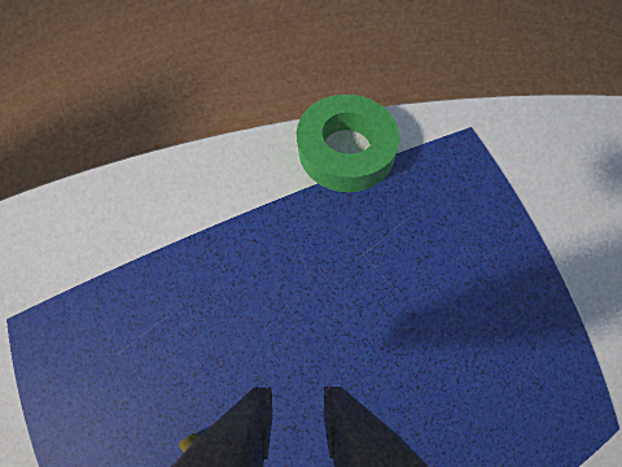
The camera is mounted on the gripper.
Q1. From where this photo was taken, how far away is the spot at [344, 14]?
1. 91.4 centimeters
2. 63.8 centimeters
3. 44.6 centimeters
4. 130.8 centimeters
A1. 4. 130.8 centimeters

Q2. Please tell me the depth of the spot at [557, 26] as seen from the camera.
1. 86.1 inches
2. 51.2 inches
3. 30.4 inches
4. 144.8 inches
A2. 2. 51.2 inches

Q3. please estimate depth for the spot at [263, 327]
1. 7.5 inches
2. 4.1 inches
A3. 1. 7.5 inches

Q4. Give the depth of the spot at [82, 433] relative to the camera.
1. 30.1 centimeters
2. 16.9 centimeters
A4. 2. 16.9 centimeters

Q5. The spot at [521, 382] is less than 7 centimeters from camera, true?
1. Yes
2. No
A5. 2. No

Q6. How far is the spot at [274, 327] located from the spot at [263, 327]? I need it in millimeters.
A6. 6 millimeters

